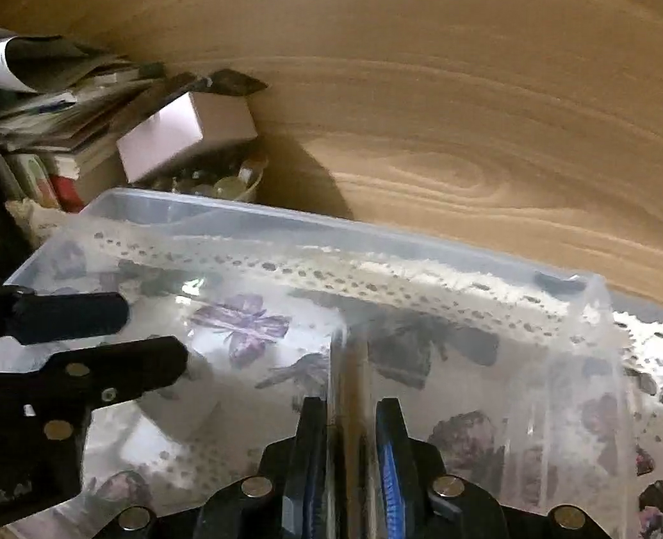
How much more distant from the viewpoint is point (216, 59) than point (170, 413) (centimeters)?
8.5 centimeters
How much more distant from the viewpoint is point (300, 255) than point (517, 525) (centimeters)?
18.7 centimeters
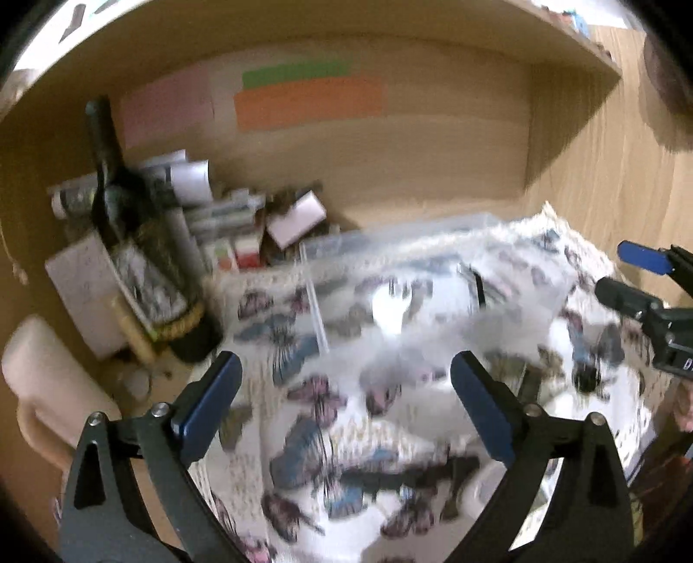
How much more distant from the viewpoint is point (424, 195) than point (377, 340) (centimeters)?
16.0 centimeters
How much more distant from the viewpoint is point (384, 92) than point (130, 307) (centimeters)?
8.3 centimeters
